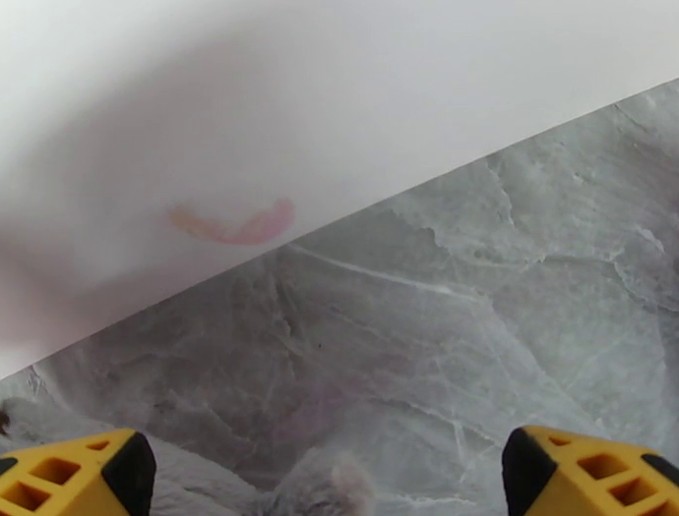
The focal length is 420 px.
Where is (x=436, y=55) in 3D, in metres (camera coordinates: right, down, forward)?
(0.042, -0.086, 0.158)

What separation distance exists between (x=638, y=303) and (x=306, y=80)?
200 mm

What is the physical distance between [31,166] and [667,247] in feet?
1.061

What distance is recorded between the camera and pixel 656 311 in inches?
6.79

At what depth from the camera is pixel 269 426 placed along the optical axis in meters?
0.187

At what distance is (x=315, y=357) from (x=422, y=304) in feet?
0.192

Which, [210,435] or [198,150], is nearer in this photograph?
[198,150]

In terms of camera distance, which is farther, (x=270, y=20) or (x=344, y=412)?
(x=344, y=412)

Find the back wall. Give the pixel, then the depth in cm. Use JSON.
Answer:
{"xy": [341, 64], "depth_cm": 14.7}

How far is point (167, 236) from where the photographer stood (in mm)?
188

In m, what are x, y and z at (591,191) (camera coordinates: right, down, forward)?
(0.151, -0.039, 0.209)

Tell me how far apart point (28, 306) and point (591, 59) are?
359 millimetres

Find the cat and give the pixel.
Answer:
(312, 501)

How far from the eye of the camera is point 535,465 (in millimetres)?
75

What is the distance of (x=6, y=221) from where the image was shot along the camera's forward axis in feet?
0.439

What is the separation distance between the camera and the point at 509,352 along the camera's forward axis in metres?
0.183

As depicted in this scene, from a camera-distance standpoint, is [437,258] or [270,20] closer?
[270,20]

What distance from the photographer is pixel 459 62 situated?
0.543 feet

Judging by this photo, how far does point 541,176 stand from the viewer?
21.9 centimetres
